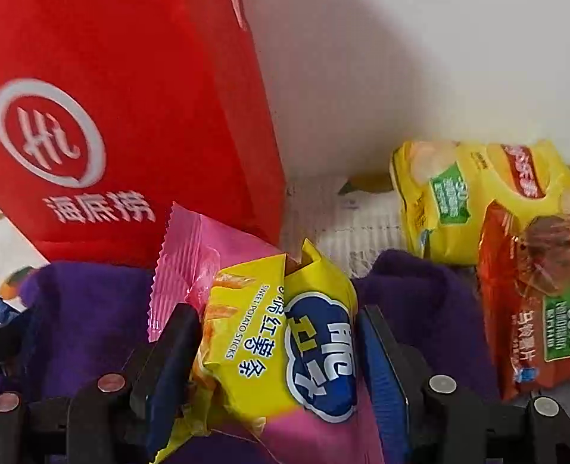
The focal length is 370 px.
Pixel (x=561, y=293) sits 17cm from the camera.
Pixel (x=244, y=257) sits 12cm from the camera.
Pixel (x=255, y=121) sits 24cm from the camera.
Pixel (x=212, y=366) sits 8cm from the camera.
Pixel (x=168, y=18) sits 13cm from the camera.
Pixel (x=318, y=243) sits 30cm from the camera.
